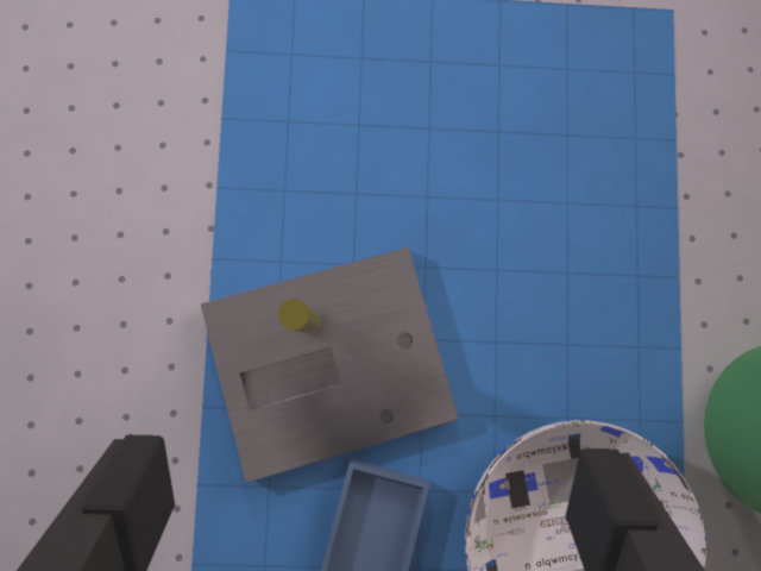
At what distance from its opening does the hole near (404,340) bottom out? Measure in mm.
7
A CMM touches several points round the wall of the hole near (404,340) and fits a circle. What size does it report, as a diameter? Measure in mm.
8
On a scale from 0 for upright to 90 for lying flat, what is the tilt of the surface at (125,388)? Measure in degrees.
90
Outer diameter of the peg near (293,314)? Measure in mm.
12
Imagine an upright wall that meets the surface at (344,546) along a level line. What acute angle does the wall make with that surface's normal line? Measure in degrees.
0
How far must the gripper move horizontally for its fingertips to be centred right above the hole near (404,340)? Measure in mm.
35
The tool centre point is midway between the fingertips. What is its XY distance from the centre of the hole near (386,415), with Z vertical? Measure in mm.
16
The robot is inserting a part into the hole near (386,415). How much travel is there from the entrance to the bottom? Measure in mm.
6
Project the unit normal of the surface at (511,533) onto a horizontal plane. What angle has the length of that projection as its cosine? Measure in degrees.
90
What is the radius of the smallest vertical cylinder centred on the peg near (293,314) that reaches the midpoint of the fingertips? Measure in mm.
47
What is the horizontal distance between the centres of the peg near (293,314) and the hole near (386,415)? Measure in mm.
63
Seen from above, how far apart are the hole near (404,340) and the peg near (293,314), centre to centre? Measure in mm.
51
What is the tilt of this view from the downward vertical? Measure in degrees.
7
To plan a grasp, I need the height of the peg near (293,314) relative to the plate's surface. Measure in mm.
68
